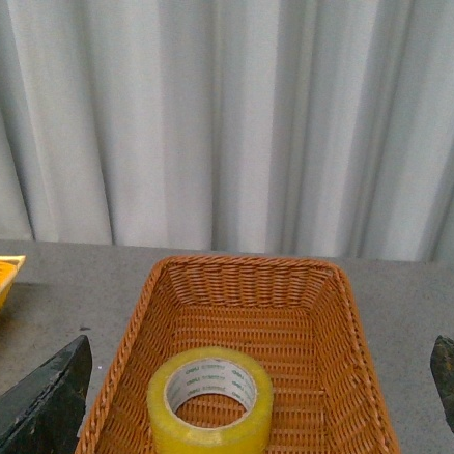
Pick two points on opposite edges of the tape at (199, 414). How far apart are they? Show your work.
True size ≈ 10.1 cm
Endpoints: (149, 414), (271, 414)
Size in the image = 271 - 149 = 122 px
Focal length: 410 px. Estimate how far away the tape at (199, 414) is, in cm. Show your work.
Depth = focal length × true size / size in the image = 410 × 10.1 / 122 = 33.9 cm
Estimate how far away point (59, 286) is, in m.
0.604
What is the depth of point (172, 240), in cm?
69.9
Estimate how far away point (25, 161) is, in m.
0.657
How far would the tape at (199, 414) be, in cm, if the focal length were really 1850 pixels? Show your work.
Depth = focal length × true size / size in the image = 1850 × 10.1 / 122 = 153.2 cm
